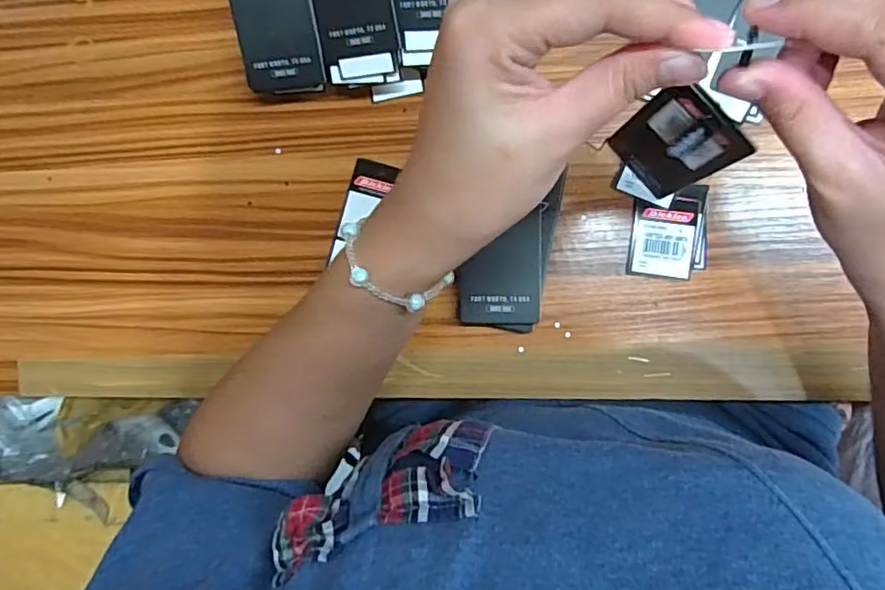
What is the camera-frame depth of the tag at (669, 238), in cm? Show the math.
Edge pixels: (629, 244), (699, 244)
Physical span across the line of sight ≈ 4.4 cm
Span in pixels = 699 − 629 = 70 px
Focal length ≈ 590 px
Distance from the camera = focal length × physical span / span in pixels = 590 × 4.4 / 70 = 37.1 cm
